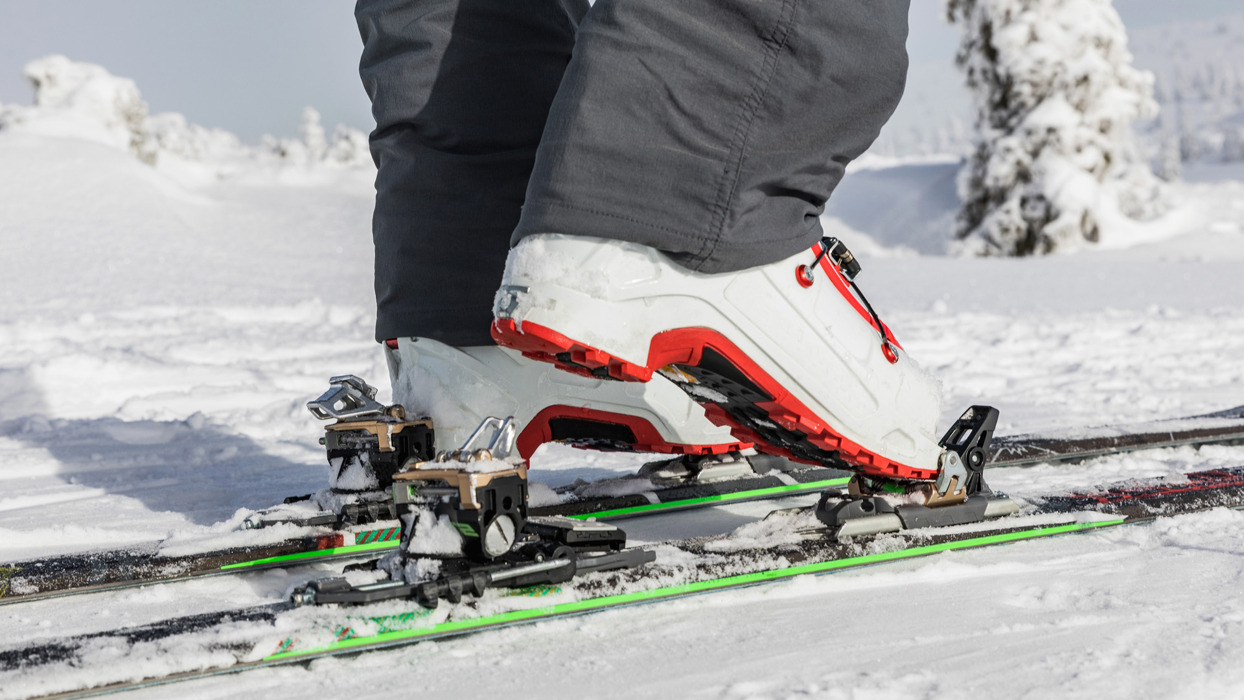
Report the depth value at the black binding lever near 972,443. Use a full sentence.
Along the camera's viewing axis, the black binding lever near 972,443 is 34.5 inches out.
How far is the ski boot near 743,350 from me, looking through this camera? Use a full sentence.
Seen from the camera, the ski boot near 743,350 lies at a depth of 29.8 inches.
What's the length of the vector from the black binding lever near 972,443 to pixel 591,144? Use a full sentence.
Between the black binding lever near 972,443 and pixel 591,144, the distance is 13.9 inches.
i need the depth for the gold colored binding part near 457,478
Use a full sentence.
The range from the camera to the gold colored binding part near 457,478 is 26.2 inches.
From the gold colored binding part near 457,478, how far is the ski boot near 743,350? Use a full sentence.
The segment joining the gold colored binding part near 457,478 and the ski boot near 743,350 has a length of 7.4 inches.
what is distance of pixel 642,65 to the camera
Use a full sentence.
From the viewpoint of this photo, pixel 642,65 is 27.5 inches away.
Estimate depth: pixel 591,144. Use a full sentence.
Judging by eye, pixel 591,144 is 27.4 inches from the camera.
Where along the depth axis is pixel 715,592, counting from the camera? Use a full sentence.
Pixel 715,592 has a depth from the camera of 28.4 inches.
